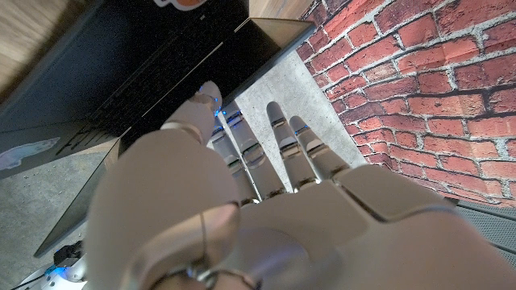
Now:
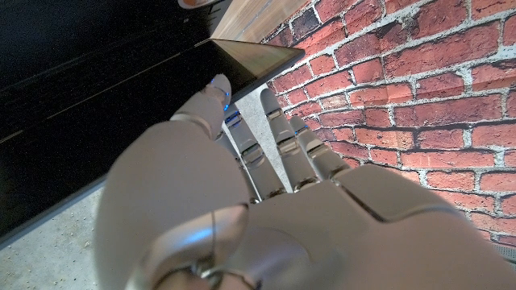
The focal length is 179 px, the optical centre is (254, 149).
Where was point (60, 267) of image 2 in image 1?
hidden
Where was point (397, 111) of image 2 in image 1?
[459, 72]
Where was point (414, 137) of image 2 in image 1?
[485, 100]
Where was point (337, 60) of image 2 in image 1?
[379, 26]
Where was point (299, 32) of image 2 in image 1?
[333, 6]
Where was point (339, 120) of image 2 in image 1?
[387, 91]
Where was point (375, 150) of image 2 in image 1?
[434, 120]
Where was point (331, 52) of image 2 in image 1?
[371, 19]
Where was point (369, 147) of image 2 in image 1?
[426, 117]
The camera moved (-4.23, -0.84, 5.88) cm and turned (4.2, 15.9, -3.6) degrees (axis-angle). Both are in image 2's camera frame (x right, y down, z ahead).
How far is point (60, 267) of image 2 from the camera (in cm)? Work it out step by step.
Same point in image 1: hidden, so can't triangulate
Depth by eye ≈ 54.5 cm
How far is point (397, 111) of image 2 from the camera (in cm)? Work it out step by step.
Same point in image 1: (459, 72)
Lens distortion: small, but non-square pixels can throw off triangulation
Depth by eye ≈ 52.4 cm
